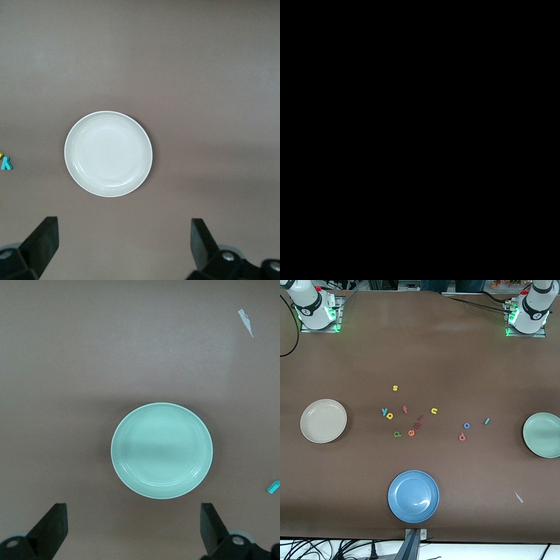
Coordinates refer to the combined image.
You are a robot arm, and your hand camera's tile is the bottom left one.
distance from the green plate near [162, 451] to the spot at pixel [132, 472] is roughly 3.0 in
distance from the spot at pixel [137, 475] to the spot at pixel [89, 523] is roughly 6.6 in
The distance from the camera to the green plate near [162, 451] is 18.0 in.
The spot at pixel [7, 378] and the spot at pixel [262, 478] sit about 22.0 in from each other.
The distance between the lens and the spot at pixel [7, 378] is 18.0 in.
